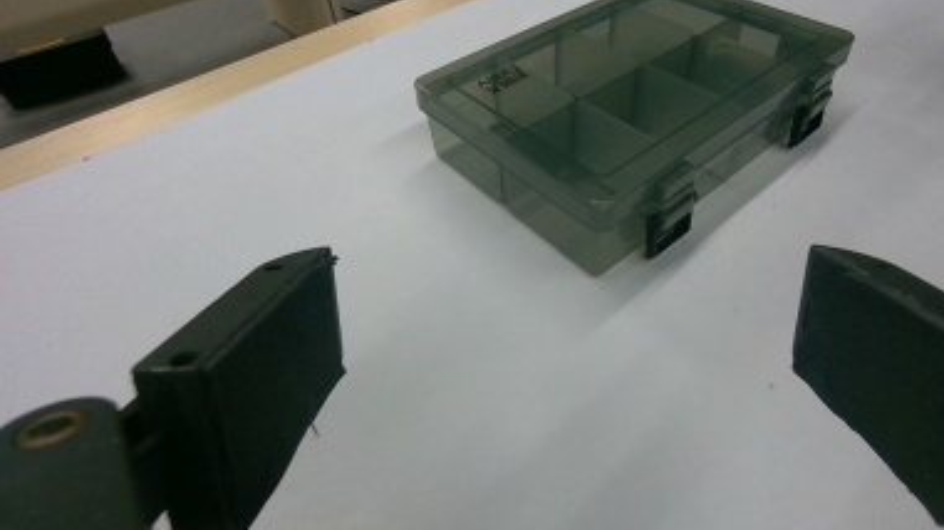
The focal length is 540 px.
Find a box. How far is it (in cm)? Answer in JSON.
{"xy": [633, 95], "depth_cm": 28.5}
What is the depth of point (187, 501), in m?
0.065
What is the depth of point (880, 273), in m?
0.083
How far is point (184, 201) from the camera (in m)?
0.291
